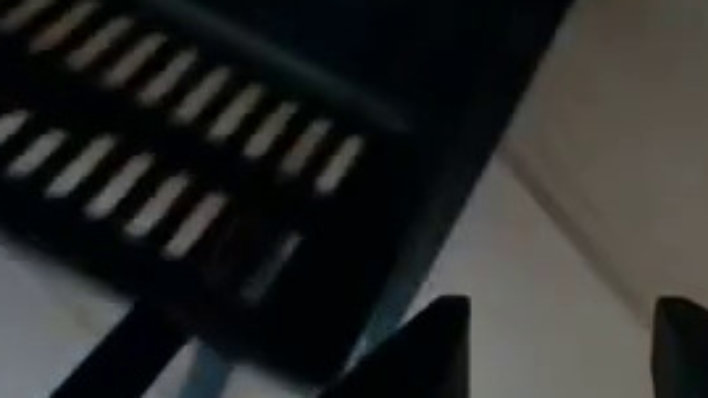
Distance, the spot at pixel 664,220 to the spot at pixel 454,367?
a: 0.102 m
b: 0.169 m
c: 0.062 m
a
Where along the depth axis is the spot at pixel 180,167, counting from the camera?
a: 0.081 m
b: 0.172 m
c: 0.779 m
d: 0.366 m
b
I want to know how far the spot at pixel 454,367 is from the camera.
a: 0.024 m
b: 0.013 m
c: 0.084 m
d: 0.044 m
c
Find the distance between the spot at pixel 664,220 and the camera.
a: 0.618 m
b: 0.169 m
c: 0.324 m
b
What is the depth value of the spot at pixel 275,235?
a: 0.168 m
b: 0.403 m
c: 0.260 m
a
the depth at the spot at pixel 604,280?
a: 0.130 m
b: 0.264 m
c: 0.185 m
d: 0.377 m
c
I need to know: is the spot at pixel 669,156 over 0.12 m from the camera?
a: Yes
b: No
a
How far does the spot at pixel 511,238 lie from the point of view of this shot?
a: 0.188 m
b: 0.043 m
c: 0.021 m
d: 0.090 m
a
